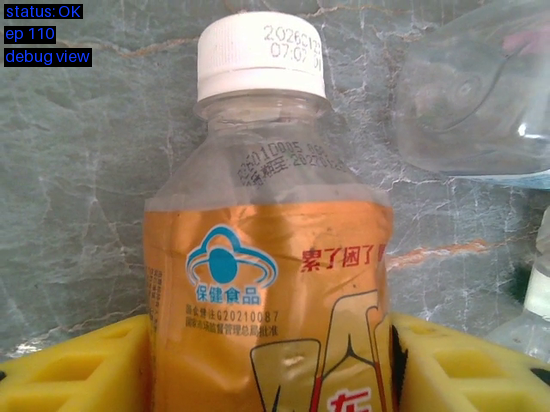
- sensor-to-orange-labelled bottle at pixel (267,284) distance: 6.3 cm
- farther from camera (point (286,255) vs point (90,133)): point (90,133)
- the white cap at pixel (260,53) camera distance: 7.9 cm
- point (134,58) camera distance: 10.2 cm
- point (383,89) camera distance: 12.8 cm
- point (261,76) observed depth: 7.9 cm
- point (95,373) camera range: 6.3 cm
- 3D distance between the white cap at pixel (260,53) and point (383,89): 6.8 cm
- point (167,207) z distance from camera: 7.2 cm
